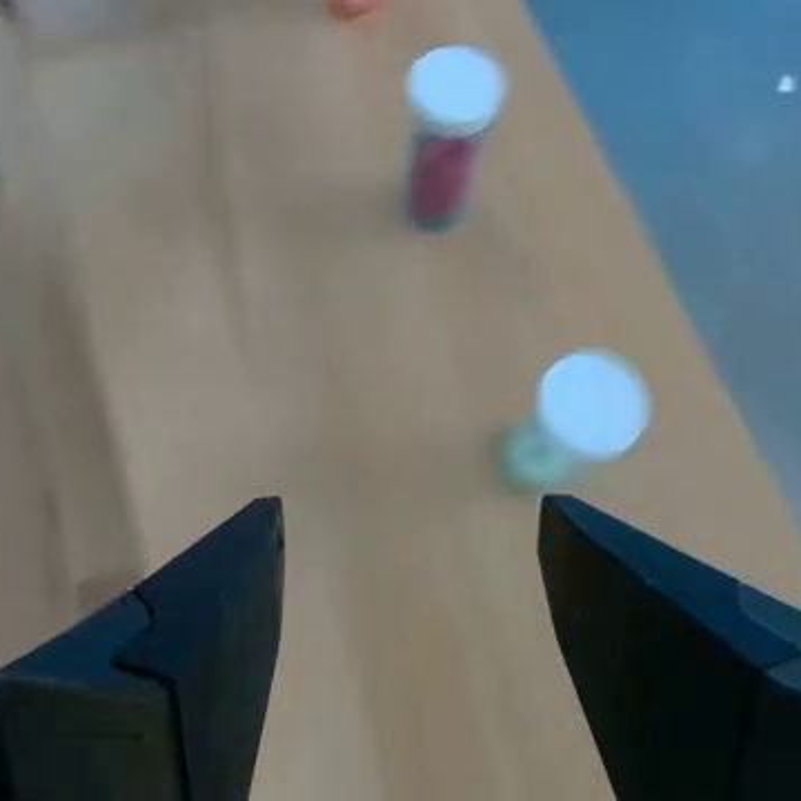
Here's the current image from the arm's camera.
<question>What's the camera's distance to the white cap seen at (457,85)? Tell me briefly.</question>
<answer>The z-distance from the camera to the white cap seen at (457,85) is 20.3cm.</answer>
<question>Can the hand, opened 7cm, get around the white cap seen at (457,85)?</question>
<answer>Yes.</answer>
